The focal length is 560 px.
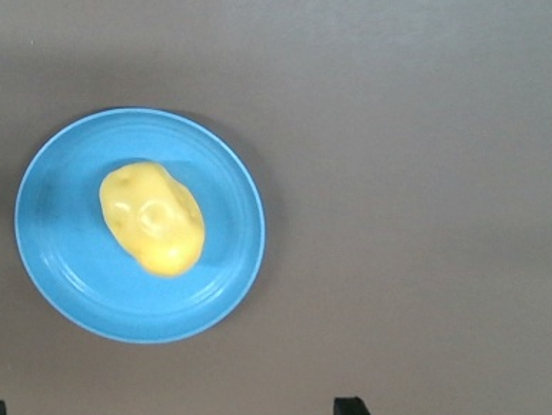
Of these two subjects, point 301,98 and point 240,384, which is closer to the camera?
point 301,98

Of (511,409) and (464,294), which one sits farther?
(511,409)

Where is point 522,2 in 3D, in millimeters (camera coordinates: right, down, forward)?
(174, -146, 415)

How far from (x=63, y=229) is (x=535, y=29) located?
0.387 meters

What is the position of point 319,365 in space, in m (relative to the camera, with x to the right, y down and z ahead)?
(0.038, 0.141, 0.502)

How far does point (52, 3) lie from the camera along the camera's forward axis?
0.386 meters

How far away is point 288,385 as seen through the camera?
1.664ft

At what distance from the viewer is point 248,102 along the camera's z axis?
42.2 centimetres

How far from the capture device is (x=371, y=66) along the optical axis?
421 mm

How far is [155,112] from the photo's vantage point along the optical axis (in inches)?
15.76

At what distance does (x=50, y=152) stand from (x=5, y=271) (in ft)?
0.406

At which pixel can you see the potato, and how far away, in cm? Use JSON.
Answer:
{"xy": [150, 219], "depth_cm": 39.4}

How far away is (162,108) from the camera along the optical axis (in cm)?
41.7

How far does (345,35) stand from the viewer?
41.2cm

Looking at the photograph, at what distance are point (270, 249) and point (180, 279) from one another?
7.9cm

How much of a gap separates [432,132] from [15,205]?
337 mm

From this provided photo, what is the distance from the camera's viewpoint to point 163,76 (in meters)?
0.410

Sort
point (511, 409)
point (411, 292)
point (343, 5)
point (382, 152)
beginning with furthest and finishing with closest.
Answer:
1. point (511, 409)
2. point (411, 292)
3. point (382, 152)
4. point (343, 5)
